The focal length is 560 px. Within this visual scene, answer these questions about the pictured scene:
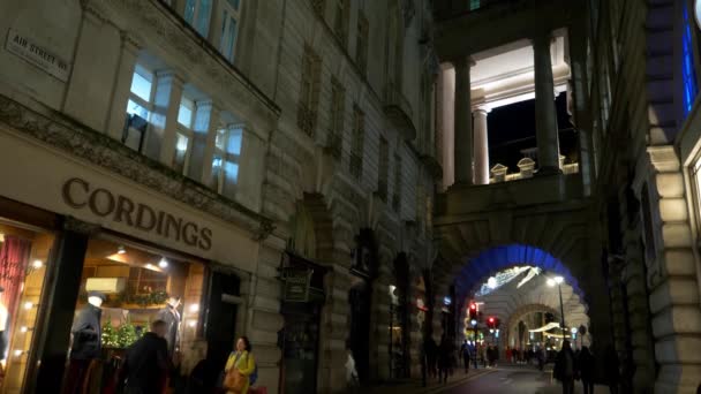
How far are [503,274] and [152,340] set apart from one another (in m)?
40.2

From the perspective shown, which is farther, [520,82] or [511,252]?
[520,82]

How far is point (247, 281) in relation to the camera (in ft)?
38.5

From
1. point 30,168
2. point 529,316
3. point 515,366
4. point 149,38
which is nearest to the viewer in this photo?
point 30,168

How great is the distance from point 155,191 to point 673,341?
922 cm

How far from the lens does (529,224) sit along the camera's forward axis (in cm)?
2747

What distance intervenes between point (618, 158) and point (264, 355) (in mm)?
10626

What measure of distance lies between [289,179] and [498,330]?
34.0m

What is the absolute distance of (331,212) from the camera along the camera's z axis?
51.2ft

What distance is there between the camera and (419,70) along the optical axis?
2598cm

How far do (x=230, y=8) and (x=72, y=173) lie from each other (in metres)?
6.09

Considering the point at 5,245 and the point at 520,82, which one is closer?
the point at 5,245

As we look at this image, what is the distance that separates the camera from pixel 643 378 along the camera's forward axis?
43.1 ft

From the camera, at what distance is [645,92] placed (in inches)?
421

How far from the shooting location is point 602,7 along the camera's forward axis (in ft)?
57.3

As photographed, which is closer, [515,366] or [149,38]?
[149,38]

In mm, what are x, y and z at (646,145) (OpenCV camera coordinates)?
(5743, -996, 10820)

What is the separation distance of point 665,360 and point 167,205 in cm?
947

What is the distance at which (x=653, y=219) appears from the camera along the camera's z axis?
10.9 m

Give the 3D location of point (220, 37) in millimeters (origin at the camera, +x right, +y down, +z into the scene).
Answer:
(-2773, -3414, 11914)

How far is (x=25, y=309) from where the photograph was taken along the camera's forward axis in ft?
24.9

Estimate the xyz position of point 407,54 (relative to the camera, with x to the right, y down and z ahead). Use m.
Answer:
(2.47, -6.16, 24.11)

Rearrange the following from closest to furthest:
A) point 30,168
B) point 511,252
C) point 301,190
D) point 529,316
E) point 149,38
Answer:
point 30,168 → point 149,38 → point 301,190 → point 511,252 → point 529,316
